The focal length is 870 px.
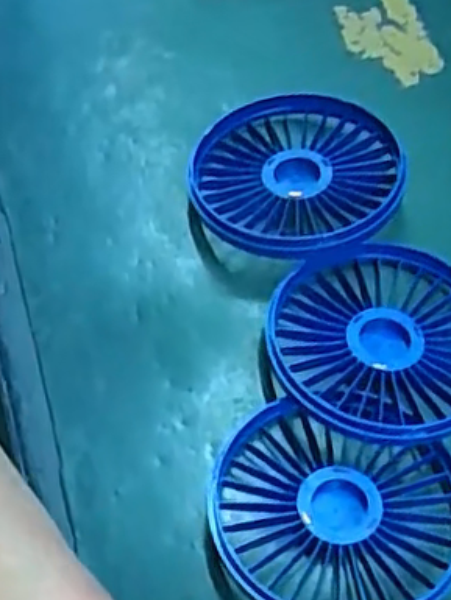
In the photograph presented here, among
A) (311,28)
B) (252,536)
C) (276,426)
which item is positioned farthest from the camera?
(311,28)

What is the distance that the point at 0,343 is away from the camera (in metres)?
0.341

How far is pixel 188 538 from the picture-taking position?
0.992 feet

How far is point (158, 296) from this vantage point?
0.348 metres

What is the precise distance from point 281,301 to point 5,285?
11.1 cm

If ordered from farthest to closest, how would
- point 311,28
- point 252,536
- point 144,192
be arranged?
point 311,28
point 144,192
point 252,536

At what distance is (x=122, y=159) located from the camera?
0.380 meters

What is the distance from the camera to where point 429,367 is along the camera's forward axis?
0.320m

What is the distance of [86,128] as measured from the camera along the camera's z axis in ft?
1.264

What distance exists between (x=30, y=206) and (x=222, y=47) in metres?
0.122

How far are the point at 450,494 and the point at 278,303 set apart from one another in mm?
96

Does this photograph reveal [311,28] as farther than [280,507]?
Yes

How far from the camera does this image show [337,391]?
1.032ft

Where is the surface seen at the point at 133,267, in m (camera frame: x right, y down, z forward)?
(-0.037, -0.013, 0.354)

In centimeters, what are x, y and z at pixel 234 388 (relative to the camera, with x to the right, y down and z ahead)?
(0.4, 3.4, 32.9)

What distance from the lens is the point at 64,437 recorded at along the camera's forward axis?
12.57 inches

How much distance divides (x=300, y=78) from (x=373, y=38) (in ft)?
0.171

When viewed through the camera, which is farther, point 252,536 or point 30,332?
point 30,332

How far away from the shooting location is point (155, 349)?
0.334 metres

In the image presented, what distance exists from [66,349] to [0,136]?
0.355 feet

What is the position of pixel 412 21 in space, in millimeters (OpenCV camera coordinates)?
(92, -137, 426)

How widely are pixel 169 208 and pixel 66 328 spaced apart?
69 millimetres
